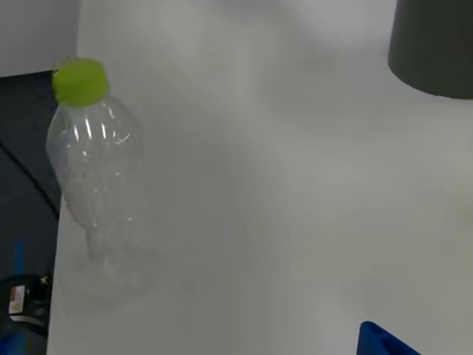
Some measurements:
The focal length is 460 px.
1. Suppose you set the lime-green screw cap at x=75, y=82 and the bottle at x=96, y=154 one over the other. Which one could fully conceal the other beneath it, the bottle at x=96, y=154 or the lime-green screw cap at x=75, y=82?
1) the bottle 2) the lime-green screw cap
1
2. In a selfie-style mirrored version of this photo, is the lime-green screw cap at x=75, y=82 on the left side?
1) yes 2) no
2
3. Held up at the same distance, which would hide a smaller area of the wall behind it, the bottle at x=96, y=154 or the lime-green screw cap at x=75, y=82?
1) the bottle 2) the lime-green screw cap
2
